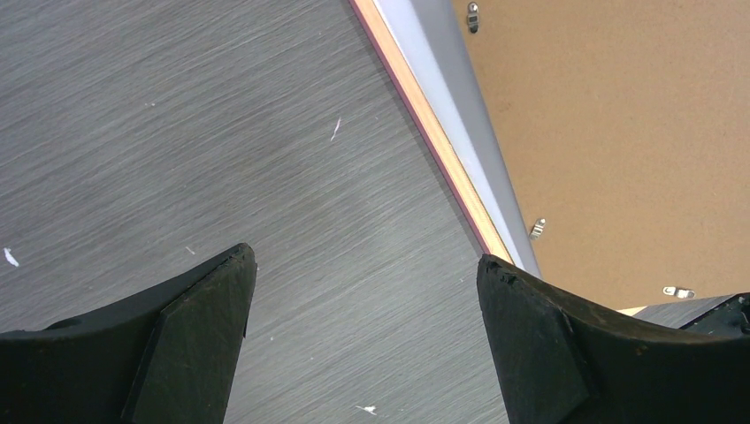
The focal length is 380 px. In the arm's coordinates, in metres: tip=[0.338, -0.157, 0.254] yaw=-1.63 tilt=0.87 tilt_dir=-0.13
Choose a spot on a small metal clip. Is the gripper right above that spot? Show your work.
Small metal clip: pixel (683, 293)
Where the gripper would land: (348, 229)
Error right in the image ≈ 0.302 m
Error up in the image ≈ -0.055 m
Image right, in the arm's axes = (cos(yaw), sin(yaw)) = (cos(-1.63), sin(-1.63)) = (-0.059, -0.998)
Image up, in the arm's axes = (-sin(yaw), cos(yaw)) = (0.998, -0.059)
Move = error right × image right + error up × image up = 0.302 × (-0.059, -0.998) + (-0.055) × (0.998, -0.059) = (-0.073, -0.298) m
New position = tip + move = (0.338, -0.157) + (-0.073, -0.298) = (0.265, -0.455) m
Distance to move = √((-0.073)² + (-0.298)²) = 0.307 m
Lined up (within 0.02 m)? 0.307 ≥ 0.02, so no
